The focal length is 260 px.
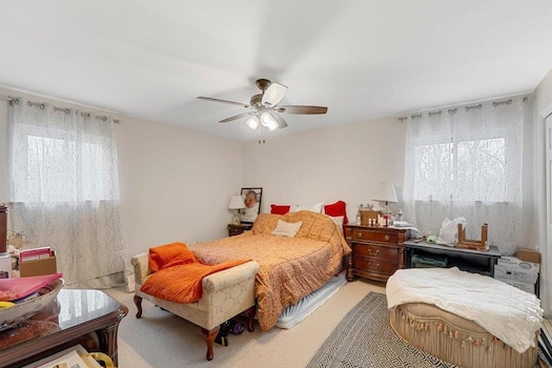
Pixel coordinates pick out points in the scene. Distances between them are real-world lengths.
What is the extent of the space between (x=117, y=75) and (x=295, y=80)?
5.67 feet

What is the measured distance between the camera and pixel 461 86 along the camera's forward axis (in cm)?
269

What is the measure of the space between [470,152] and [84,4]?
12.9ft

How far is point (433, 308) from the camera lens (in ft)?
6.37

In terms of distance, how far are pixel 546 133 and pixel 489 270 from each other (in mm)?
1488

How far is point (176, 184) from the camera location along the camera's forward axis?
14.5 ft

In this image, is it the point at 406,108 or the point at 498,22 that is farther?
the point at 406,108

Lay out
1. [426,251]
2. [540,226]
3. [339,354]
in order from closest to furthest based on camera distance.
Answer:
[339,354]
[540,226]
[426,251]

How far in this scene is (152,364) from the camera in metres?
2.00

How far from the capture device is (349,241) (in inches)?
145

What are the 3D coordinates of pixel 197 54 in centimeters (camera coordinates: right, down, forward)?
(-64, -105, 217)

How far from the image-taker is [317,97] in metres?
3.06

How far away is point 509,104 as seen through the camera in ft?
9.53

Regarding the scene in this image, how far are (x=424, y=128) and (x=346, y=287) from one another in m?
2.39

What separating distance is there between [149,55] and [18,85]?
1.81 meters

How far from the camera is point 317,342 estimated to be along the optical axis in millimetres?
2193

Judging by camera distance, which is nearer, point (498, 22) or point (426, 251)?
point (498, 22)

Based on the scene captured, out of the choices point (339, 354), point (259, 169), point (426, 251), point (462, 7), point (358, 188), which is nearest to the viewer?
point (462, 7)

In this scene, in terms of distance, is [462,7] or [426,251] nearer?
[462,7]

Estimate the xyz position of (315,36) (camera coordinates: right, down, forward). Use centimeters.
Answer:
(29, -106, 189)

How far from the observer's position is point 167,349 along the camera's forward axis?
85.2 inches

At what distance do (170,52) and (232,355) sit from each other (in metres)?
2.51

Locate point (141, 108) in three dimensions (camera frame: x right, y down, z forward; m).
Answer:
(-1.78, -1.00, 3.57)
